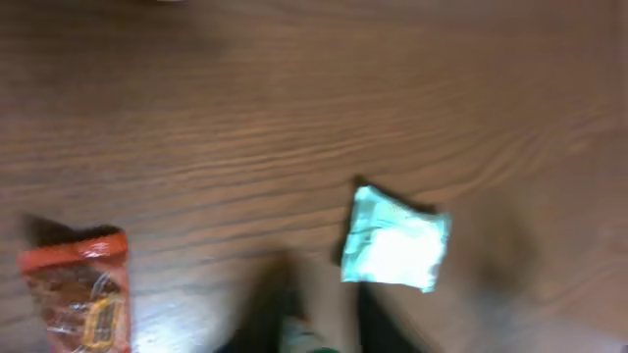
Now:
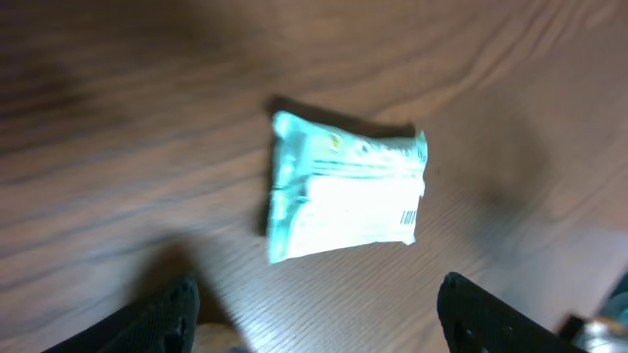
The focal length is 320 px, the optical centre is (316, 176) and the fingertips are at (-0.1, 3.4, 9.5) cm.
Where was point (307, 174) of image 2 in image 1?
[373, 226]
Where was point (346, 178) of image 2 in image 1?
[396, 234]
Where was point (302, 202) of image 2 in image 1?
[367, 244]
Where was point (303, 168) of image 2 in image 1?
[371, 222]
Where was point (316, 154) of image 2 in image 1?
[380, 215]
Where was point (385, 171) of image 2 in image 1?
[417, 234]
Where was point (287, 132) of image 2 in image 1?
[362, 198]
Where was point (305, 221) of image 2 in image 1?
[368, 257]
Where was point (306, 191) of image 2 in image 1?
[370, 238]
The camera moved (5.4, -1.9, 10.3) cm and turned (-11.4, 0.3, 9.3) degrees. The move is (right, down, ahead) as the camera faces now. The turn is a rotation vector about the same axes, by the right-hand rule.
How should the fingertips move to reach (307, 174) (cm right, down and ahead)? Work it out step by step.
Same point in image 1: (373, 226)
Lens distortion: small
Corrected for the turn = (373, 226) rotated by (11.4, -0.3, -9.3) degrees = (373, 153)
Disparity in x = 373 - 307 = 66 px
Pixels from centre = 373 - 316 = 57 px
Depth = (focal length * move right - pixels from centre * move ahead) / disparity = (320 * 5.4 - 57 * 10.3) / 66 = (1728 - 587.1) / 66 = 1140.9 / 66 = 17.3 cm
Right of the camera = (x - centre x) * depth / focal length = (307 - 316) * 17.3 / 320 = -0.5 cm
Down from the camera = (y - centre y) * depth / focal length = (174 - 176) * 17.3 / 320 = -0.1 cm
From the fingertips = (right, down, depth) - fingertips = (-0.5, -0.1, 17.3) - (-0.1, 3.4, 9.5) = (-0.4, -3.5, 7.8) cm
Between the fingers? no
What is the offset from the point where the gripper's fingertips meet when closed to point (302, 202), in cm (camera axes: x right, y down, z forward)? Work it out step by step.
Same point in image 1: (367, 244)
Lens distortion: small
Corrected for the turn = (367, 244) rotated by (11.4, -0.3, -9.3) degrees = (369, 171)
Disparity in x = 369 - 302 = 67 px
Pixels from centre = 369 - 316 = 53 px
Depth = (focal length * move right - pixels from centre * move ahead) / disparity = (320 * 5.4 - 53 * 10.3) / 67 = (1728 - 545.9) / 67 = 1182.1 / 67 = 17.6 cm
Right of the camera = (x - centre x) * depth / focal length = (302 - 316) * 17.6 / 320 = -0.8 cm
Down from the camera = (y - centre y) * depth / focal length = (202 - 176) * 17.6 / 320 = 1.4 cm
From the fingertips = (right, down, depth) - fingertips = (-0.8, 1.4, 17.6) - (-0.1, 3.4, 9.5) = (-0.7, -2.0, 8.1) cm
Between the fingers? no
